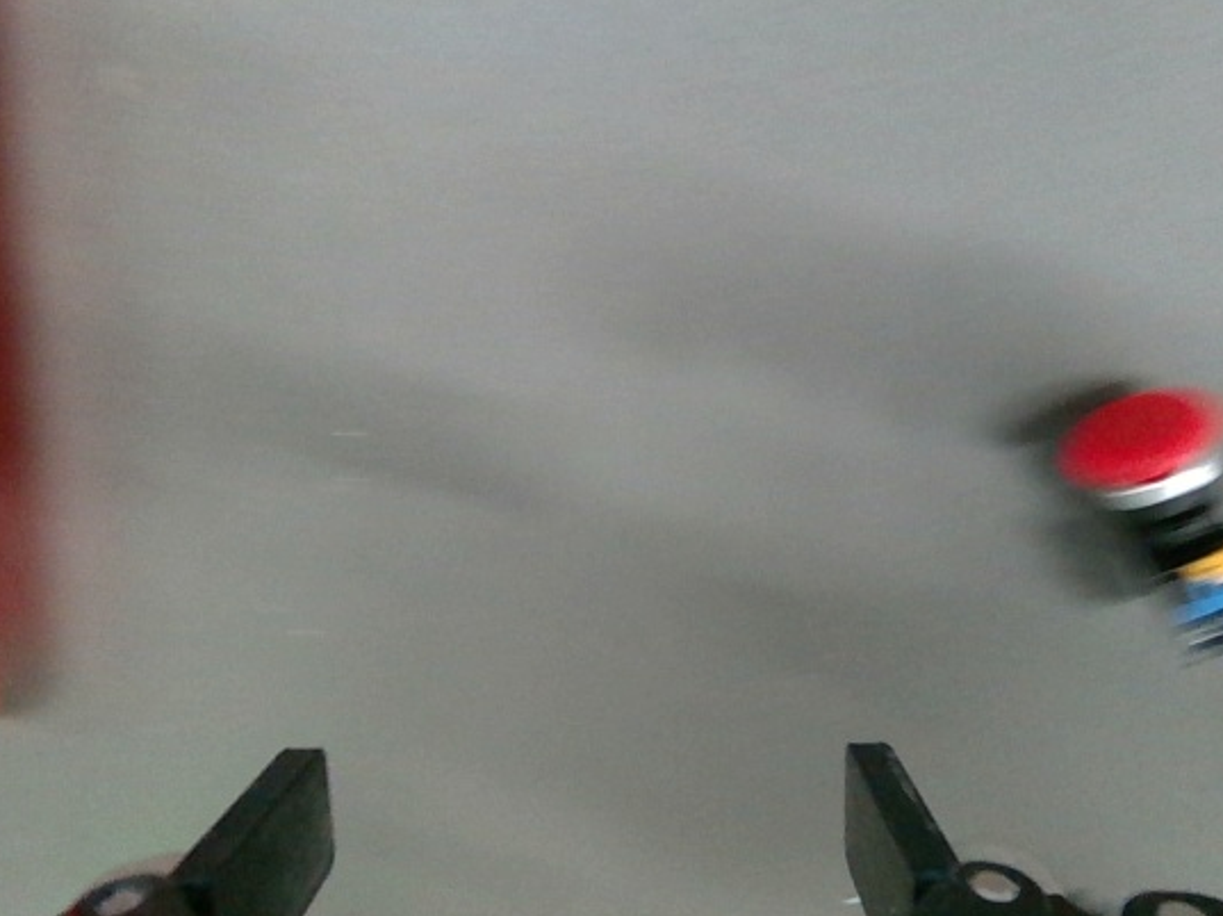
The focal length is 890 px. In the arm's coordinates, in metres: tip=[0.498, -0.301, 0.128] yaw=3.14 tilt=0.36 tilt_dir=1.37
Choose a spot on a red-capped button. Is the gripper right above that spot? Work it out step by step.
Red-capped button: at (1137, 438)
Spot straight below the gripper: (643, 481)
Error right in the image ≈ 0.137 m
Error up in the image ≈ 0.029 m
Image right, in the arm's axes = (cos(yaw), sin(yaw)) = (cos(3.14), sin(3.14)) = (-1.000, 0.002)
Image up, in the arm's axes = (-sin(yaw), cos(yaw)) = (-0.002, -1.000)
Move = error right × image right + error up × image up = 0.137 × (-1.000, 0.002) + 0.029 × (-0.002, -1.000) = (-0.137, -0.029) m
New position = tip + move = (0.498, -0.301) + (-0.137, -0.029) = (0.361, -0.330) m
Distance to move = √((-0.137)² + (-0.029)²) = 0.140 m
Lined up (within 0.02 m)? 0.140 ≥ 0.02, so no
